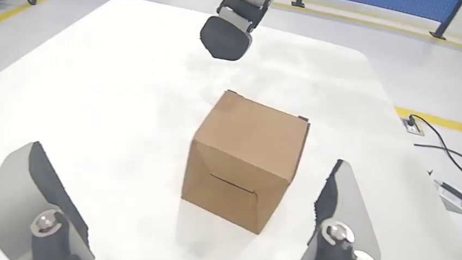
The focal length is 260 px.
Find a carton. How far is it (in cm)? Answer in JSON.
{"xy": [247, 159], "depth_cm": 19.3}
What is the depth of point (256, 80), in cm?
43.1
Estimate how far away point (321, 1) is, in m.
2.726
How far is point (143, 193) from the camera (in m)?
0.254
